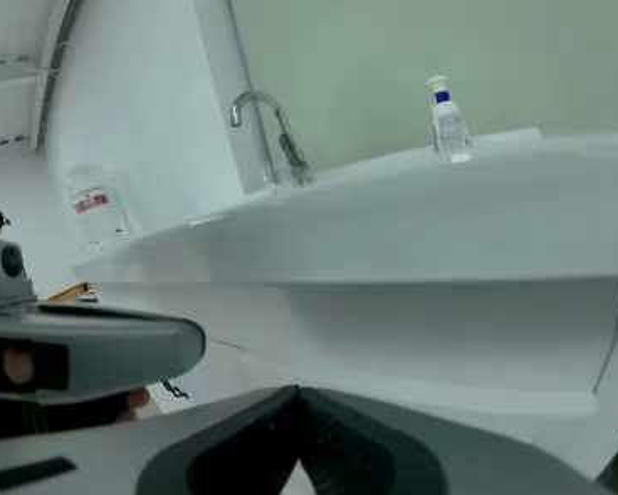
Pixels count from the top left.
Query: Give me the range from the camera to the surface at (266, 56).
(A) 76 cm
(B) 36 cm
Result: (A)
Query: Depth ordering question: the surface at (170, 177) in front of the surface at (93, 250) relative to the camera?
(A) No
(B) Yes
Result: (B)
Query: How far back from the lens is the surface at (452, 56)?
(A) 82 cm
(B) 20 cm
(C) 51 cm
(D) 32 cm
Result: (C)
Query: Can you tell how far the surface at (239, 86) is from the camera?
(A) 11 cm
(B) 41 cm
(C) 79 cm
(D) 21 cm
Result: (C)
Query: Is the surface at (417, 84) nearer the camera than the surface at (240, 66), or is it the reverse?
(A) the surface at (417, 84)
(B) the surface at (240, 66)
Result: (A)
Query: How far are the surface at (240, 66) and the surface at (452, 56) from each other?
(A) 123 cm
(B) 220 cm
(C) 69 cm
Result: (C)
